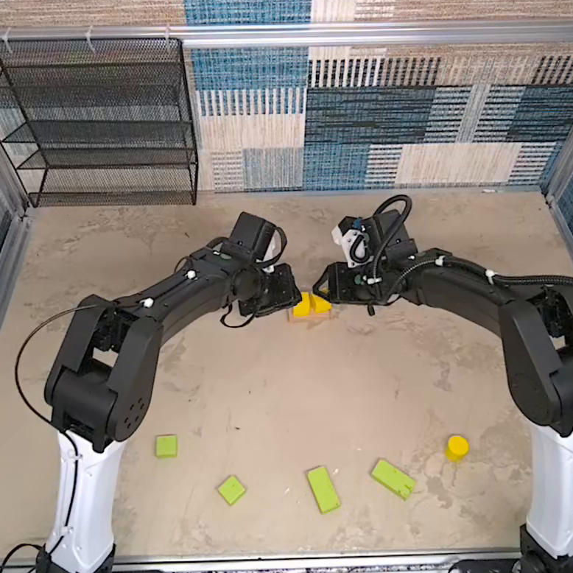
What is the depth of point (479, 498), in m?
0.833
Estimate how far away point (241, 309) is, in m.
0.925
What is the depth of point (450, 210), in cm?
120.1
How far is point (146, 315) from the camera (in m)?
0.583
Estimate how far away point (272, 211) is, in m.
1.200
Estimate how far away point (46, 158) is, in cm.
115.9
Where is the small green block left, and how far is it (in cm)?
(166, 445), 87.3 cm
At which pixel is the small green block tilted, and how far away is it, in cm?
(230, 490), 83.4 cm
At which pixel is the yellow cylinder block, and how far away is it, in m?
(458, 445), 0.857 m
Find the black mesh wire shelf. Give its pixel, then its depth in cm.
(80, 121), 112.2 cm
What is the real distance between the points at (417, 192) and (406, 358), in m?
0.428
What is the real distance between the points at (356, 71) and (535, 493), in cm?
74.8
